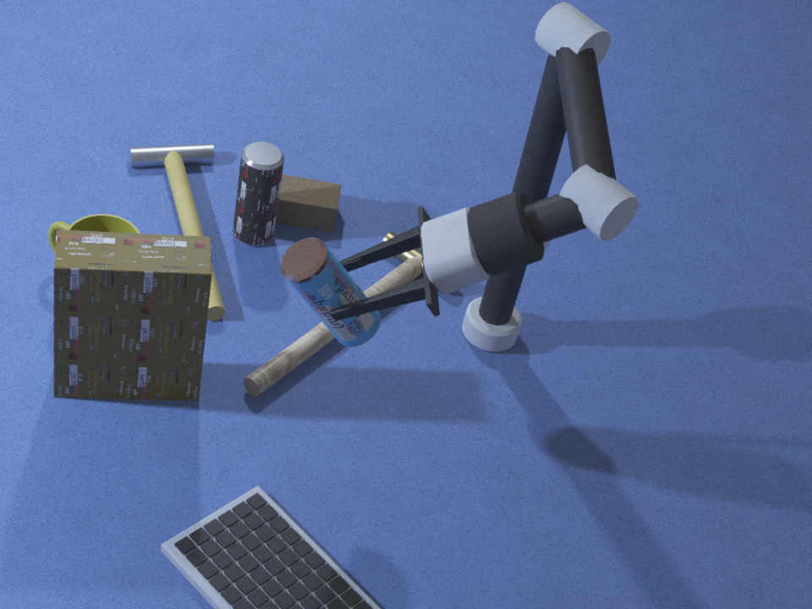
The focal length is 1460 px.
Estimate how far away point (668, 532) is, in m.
1.640
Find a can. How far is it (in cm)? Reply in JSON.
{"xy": [327, 289], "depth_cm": 147.1}
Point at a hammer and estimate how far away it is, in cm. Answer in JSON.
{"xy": [182, 194], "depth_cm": 187.2}
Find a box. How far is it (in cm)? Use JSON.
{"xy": [130, 315], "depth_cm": 155.2}
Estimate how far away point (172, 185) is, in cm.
188.9
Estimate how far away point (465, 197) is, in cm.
200.3
